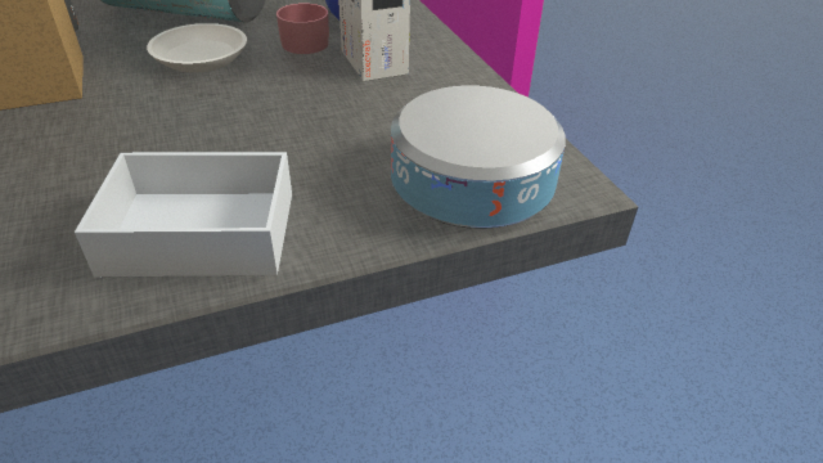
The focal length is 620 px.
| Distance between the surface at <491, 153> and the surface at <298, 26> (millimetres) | 209 |
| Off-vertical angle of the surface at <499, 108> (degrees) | 90 |
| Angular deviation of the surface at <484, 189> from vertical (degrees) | 0 |
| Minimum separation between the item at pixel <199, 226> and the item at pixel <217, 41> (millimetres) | 124 |
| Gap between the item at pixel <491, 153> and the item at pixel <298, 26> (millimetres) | 138 |
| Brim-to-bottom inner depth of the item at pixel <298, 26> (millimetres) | 18 |
